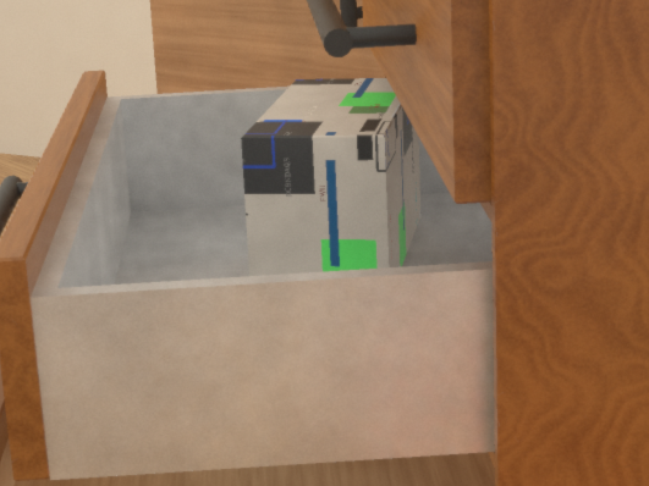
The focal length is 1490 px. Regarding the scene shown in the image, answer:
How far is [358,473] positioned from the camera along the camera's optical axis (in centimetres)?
69.3

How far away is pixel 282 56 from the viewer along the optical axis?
41.71 inches

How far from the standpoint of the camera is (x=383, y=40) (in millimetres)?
560

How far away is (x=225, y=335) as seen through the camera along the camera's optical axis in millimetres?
494

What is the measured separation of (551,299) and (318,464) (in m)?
0.246

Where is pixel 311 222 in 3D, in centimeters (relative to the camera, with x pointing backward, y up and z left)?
(-65.3, 0.9, 0.6)

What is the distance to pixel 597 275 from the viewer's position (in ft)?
1.590

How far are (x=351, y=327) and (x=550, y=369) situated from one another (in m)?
0.067

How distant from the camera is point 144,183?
807mm

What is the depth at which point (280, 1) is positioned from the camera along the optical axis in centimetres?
104.7

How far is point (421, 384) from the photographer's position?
504 mm

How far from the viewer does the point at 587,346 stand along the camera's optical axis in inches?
19.36

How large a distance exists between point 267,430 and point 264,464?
0.013 m

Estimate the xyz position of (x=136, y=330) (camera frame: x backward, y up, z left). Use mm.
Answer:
(-492, -29, 62)

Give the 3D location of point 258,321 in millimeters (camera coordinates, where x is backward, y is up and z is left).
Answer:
(-493, -26, 22)
